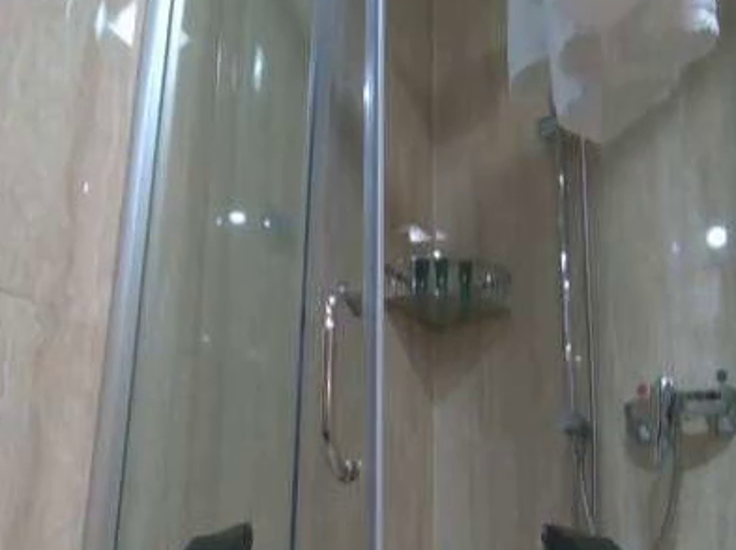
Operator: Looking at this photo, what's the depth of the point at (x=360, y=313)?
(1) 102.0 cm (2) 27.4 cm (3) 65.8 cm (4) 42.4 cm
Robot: (3)
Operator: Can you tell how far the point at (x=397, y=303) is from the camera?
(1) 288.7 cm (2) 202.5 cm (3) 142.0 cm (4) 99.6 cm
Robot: (3)
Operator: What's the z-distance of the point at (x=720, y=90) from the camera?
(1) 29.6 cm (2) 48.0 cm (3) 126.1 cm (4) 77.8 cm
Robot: (3)
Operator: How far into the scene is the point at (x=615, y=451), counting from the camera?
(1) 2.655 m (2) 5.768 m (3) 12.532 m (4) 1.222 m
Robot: (4)
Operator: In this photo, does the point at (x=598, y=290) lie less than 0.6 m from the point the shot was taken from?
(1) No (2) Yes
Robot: (1)
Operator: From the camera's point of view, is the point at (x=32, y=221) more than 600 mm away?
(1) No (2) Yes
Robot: (2)
